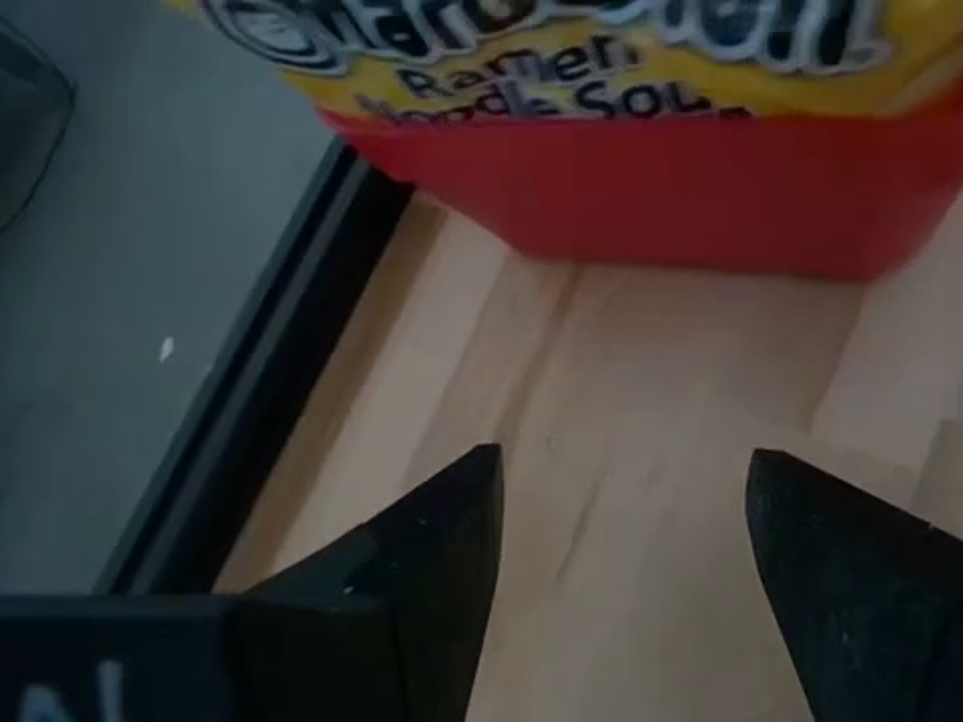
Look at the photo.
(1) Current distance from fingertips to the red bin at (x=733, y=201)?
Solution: about 2.0 in
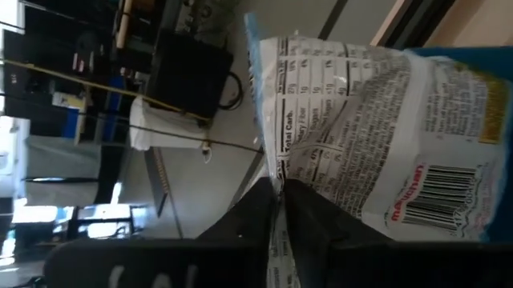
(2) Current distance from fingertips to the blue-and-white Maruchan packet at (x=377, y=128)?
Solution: about 1.8 in
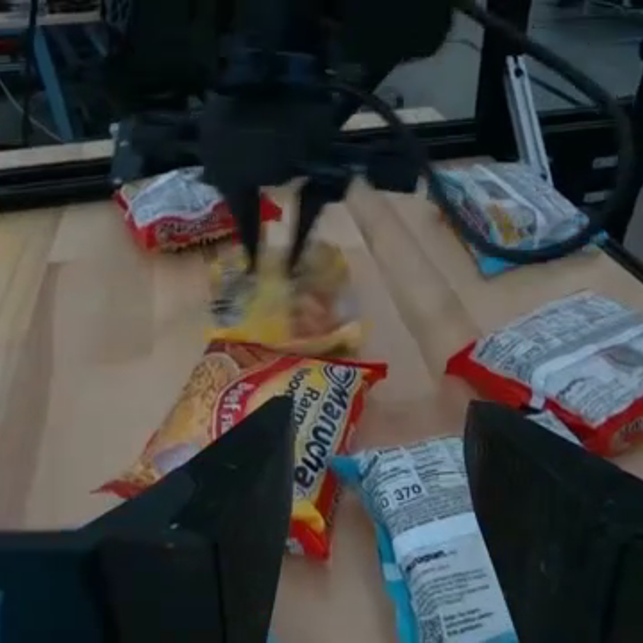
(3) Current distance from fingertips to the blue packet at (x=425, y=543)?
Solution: about 6.2 in
